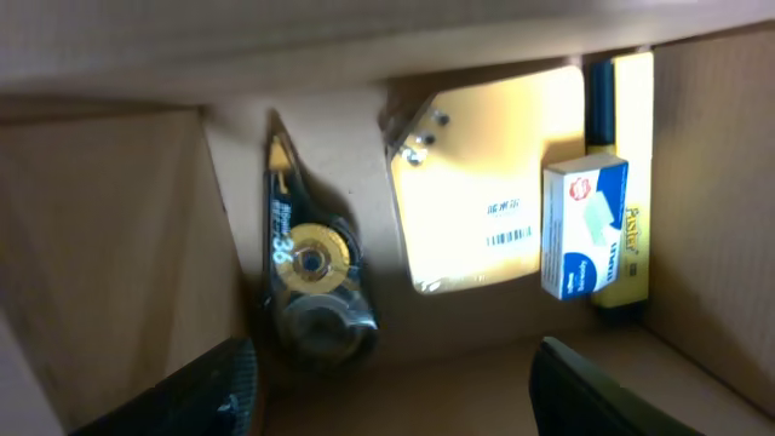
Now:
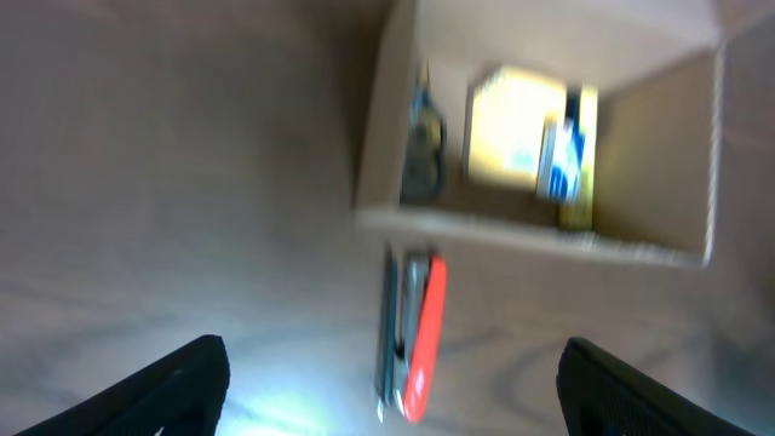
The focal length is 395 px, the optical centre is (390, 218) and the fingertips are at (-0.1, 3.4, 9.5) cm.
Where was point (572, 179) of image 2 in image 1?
[603, 261]
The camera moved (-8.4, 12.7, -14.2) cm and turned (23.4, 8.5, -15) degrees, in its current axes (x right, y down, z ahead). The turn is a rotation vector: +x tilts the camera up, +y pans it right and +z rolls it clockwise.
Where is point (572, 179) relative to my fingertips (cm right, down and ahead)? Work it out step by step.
Same point in image 1: (603, 261)
Lens distortion: small
With the camera's turn undone = (603, 261) rotated by (-23.4, -8.5, 15) degrees = (519, 487)
Parallax in y = 487 − 179 = 308 px
Pixels from centre = 487 − 218 = 269 px
Depth = (focal length × move down − pixels from centre × move ahead) ÷ parallax = (395 × 12.7 − 269 × (-14.2)) ÷ 308 = (5016.5 − (-3819.8)) ÷ 308 = 8836.3 ÷ 308 = 28.7 cm
Right of the camera = (x − centre x) × depth ÷ focal length = (572 − 390) × 28.7 ÷ 395 = 13.2 cm
Down from the camera = (y − centre y) × depth ÷ focal length = (179 − 218) × 28.7 ÷ 395 = -2.8 cm
Offset = (right, down, depth) − fingertips = (13.2, -2.8, 28.7) − (-0.1, 3.4, 9.5) = (13.3, -6.2, 19.2) cm
Between the fingers? no
